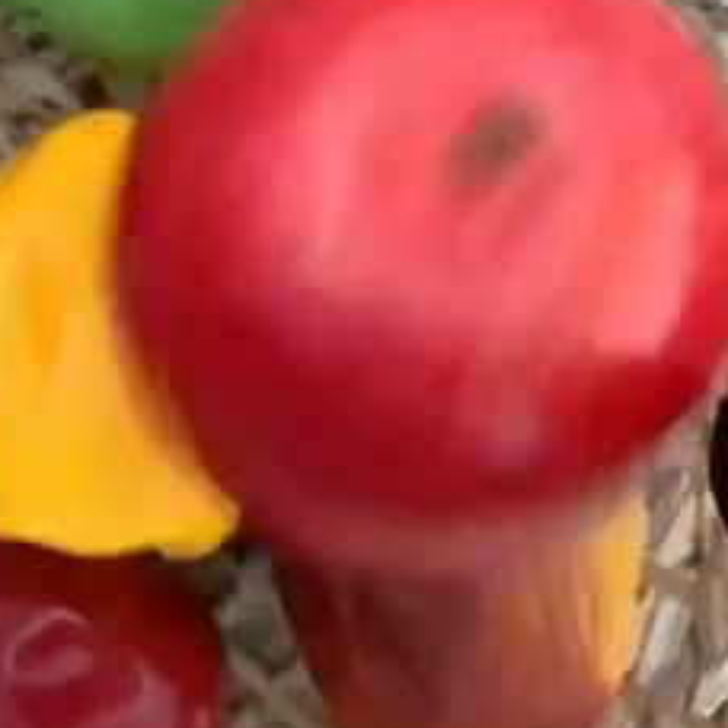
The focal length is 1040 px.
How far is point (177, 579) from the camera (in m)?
0.208
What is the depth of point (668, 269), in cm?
12.7
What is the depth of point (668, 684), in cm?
24.6
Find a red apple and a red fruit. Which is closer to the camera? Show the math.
Red apple: pixel (68, 723), depth ≈ 18.0 cm
Red fruit: pixel (439, 253), depth ≈ 12.5 cm
Comparison: 12.5 < 18.0
Closer to the camera: red fruit
